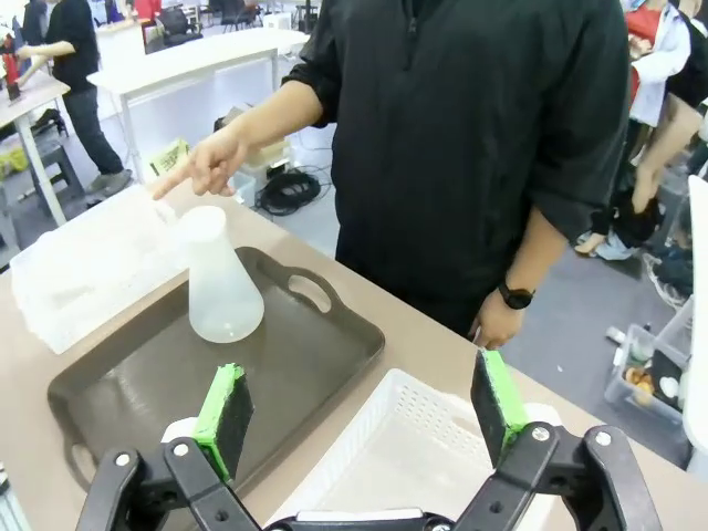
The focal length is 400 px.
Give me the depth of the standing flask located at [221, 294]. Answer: 18.4in or so.
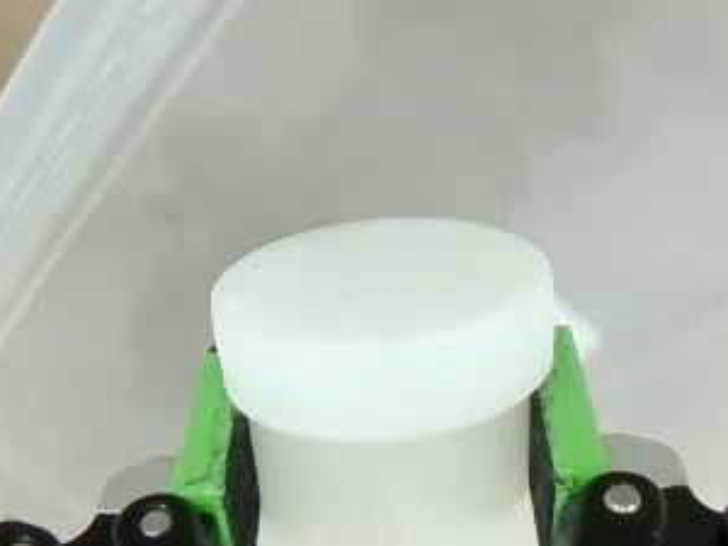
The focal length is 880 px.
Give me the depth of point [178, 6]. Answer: 6.3in or so.
